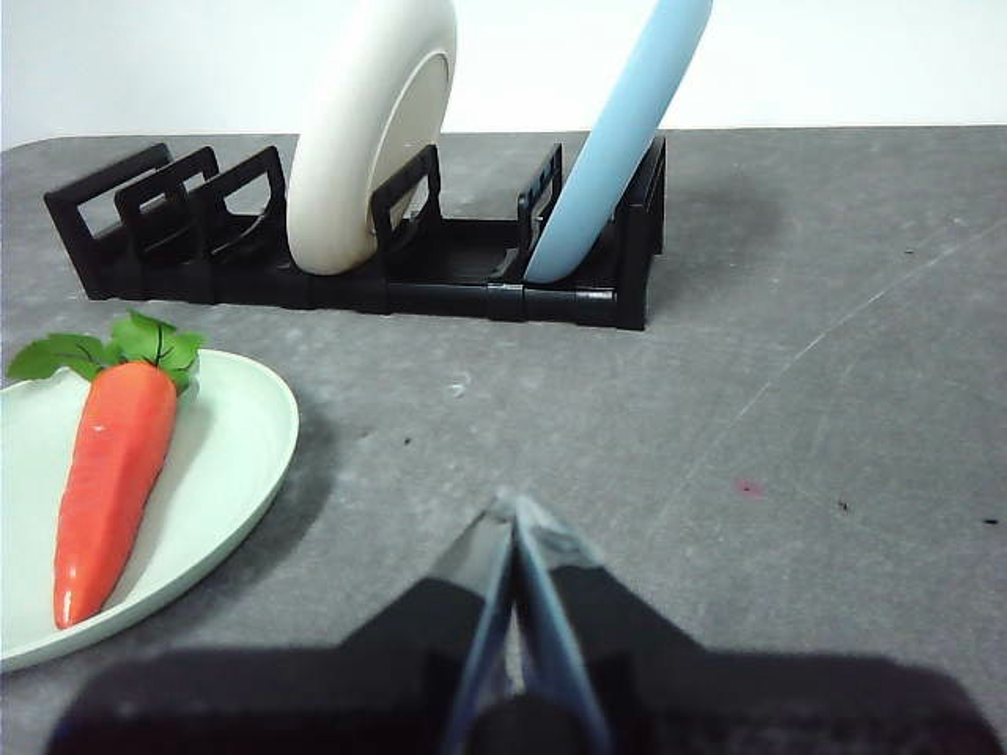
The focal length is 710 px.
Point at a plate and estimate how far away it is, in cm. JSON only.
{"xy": [620, 137], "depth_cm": 33.3}
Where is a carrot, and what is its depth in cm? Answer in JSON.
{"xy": [137, 373], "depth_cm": 34.1}
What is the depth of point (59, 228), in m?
0.479
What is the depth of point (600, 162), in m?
0.341
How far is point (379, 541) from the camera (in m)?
0.294
